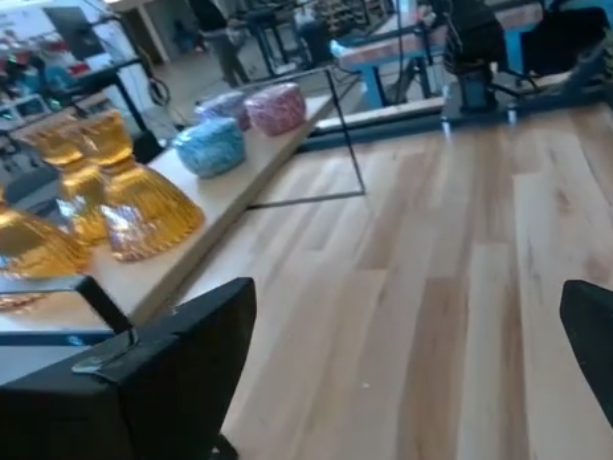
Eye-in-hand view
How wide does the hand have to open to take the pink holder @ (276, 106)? Best guess: 5.9 cm.
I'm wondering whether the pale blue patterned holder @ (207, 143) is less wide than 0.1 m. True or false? true
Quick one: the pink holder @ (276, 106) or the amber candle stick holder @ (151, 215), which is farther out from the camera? Farther: the pink holder
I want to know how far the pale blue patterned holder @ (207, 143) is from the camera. 38.5 cm.
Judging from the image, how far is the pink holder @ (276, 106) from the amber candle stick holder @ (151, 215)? About 19.9 cm apart.
